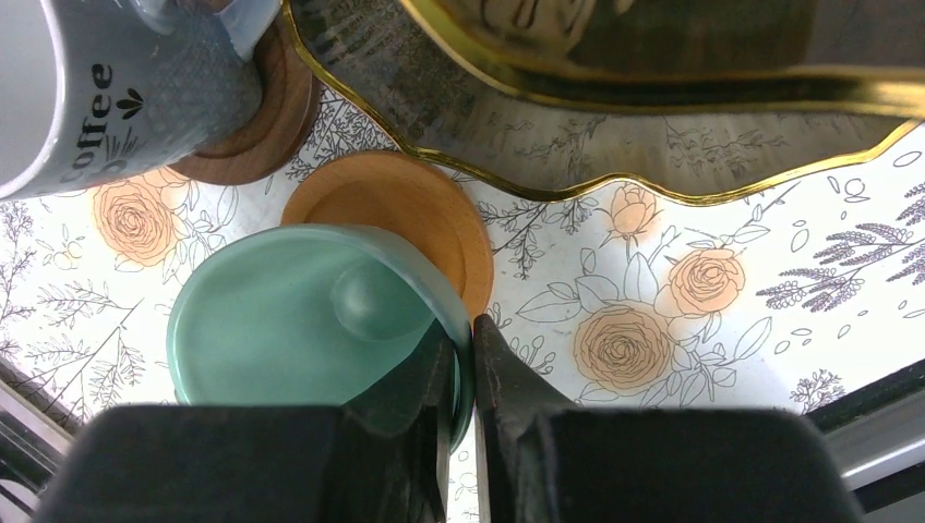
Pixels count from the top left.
[request] If the camera moved only as far as the teal mug at 293,321 is away, would it still fall short of the grey mug at 93,93?
[reply] no
[request] If the wrist rolled 180 degrees so the camera is upside down, would the teal mug at 293,321 show up to the right or left of the grey mug at 93,93?
[reply] left
[request] If a tool must reach the teal mug at 293,321 from the side not facing the grey mug at 93,93, is that right or left, from the camera's view?
[reply] right
